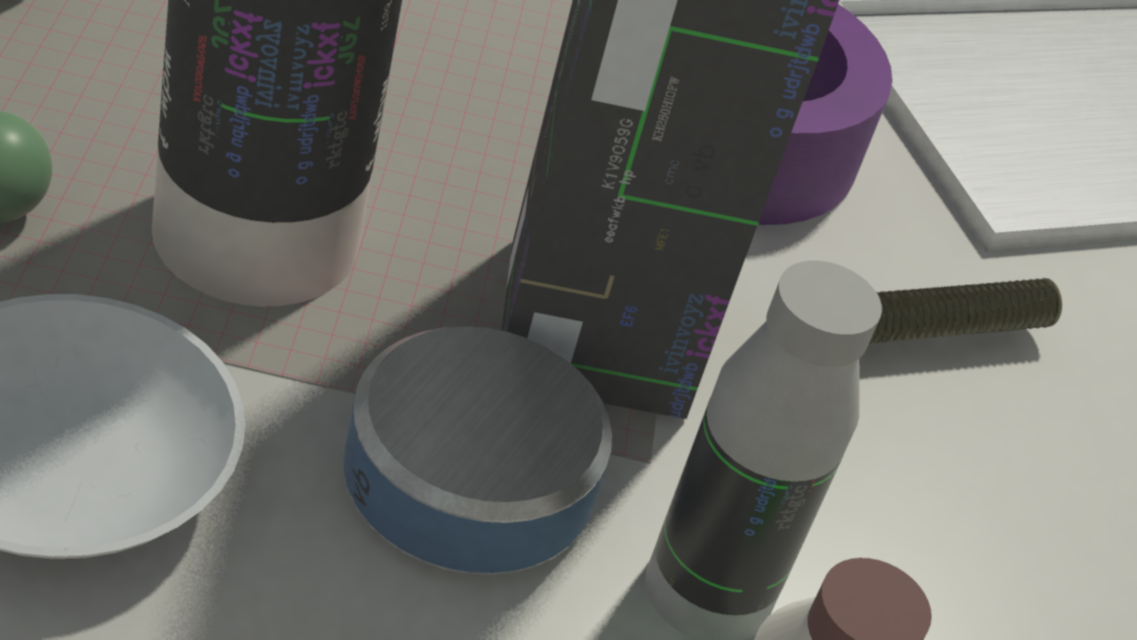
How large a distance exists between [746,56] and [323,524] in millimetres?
200

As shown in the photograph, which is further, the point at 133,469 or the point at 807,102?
the point at 807,102

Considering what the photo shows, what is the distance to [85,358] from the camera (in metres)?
0.62

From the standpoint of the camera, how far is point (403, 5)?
32.16 inches

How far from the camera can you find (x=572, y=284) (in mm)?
627

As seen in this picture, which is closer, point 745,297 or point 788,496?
point 788,496

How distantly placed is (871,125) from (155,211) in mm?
287

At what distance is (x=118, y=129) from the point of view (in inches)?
28.27

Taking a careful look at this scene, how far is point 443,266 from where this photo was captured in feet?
2.30

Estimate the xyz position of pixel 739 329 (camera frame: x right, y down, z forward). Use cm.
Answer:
(6.5, 0.4, 71.0)

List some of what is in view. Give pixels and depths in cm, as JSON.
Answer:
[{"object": "bottle", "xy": [764, 456], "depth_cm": 54.0}]

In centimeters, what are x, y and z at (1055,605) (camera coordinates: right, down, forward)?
(16.8, 9.8, 64.1)

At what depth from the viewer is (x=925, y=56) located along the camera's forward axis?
87.1cm

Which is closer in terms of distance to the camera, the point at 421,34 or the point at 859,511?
the point at 859,511

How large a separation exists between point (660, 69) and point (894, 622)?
18.3 cm

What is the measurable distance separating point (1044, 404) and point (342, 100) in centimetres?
29.6

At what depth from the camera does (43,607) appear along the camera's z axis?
0.56 meters

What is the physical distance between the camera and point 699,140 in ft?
1.91
